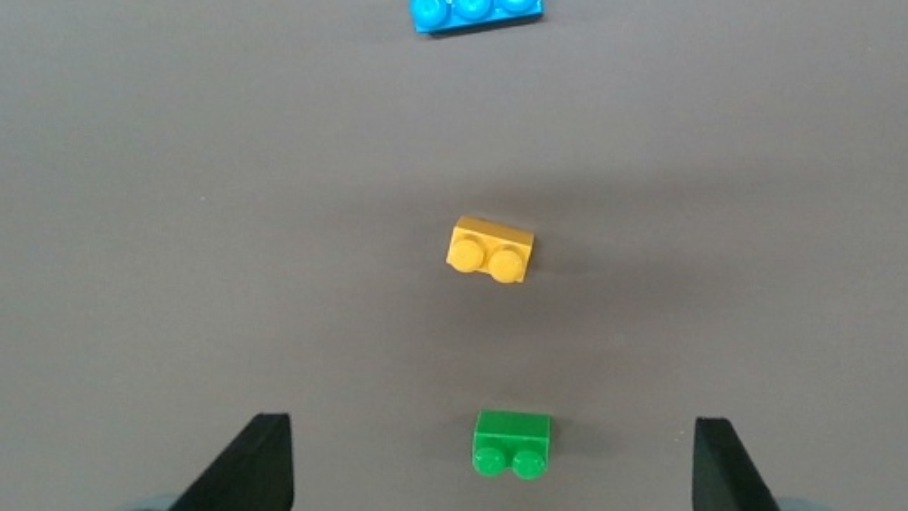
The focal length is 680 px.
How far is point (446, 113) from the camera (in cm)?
54.7
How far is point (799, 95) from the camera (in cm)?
53.4
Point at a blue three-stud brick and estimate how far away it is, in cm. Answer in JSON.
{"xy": [475, 4], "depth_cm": 48.3}
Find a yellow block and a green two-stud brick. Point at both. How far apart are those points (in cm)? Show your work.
Yellow block: at (492, 250), depth ~ 52.6 cm
Green two-stud brick: at (511, 441), depth ~ 56.3 cm
Difference in the image plane ~ 16.4 cm
Depth difference = 56.3 - 52.6 = 3.7 cm
Distance = sqrt(difference in the image plane**2 + depth difference**2) = sqrt(16.4**2 + 3.7**2) = 16.8 cm
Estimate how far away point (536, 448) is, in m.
0.562
